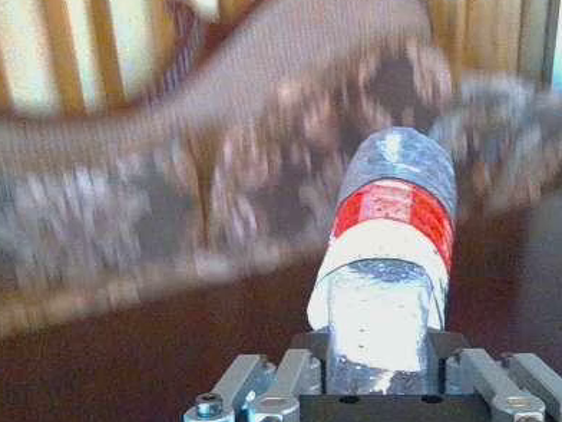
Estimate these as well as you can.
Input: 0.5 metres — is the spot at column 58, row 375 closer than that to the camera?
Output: Yes.
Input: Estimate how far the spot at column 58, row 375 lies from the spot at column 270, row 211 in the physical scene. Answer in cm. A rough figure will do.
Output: 103
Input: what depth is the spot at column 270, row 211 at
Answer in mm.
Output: 1360
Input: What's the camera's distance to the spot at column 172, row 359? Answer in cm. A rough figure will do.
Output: 34
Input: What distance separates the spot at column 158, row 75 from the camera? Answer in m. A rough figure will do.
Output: 1.52
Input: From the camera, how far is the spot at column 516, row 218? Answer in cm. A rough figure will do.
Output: 49
